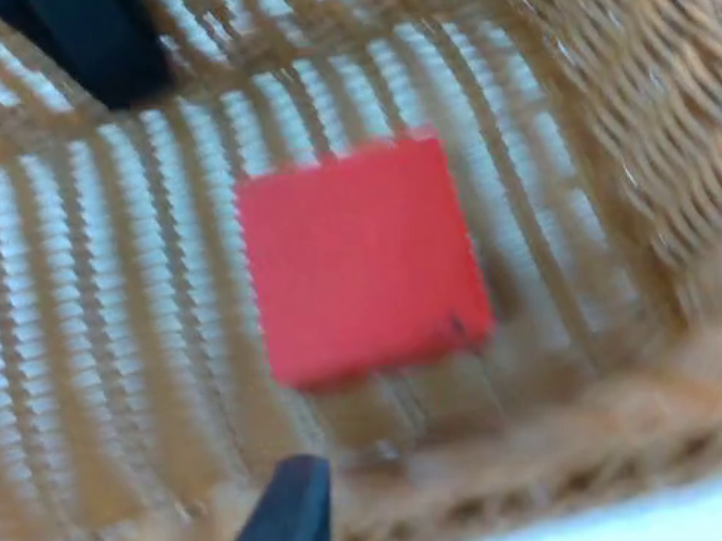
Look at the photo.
Point to the red cube, then give the depth in inches. (Use "absent" if it's out of view.)
(363, 254), 8.4 in
Are the camera and point (331, 368) less than 14 in apart?
Yes
Checking: how far is point (378, 255) from my camera right now? In inches, please.
It's about 8.4 in away.
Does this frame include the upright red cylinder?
No
